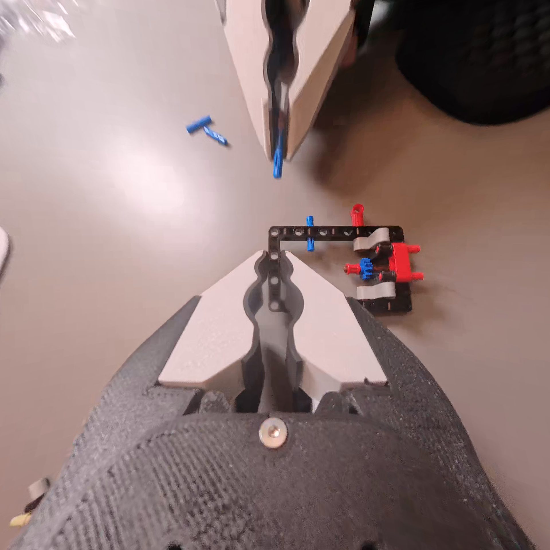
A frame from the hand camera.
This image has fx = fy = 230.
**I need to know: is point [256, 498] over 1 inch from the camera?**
yes

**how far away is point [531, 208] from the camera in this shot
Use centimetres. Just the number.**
16.0

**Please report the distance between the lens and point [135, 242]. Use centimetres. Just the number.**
18.2

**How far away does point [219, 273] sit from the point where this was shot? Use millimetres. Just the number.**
169

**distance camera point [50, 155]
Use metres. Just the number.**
0.215

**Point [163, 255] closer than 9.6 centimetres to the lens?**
no

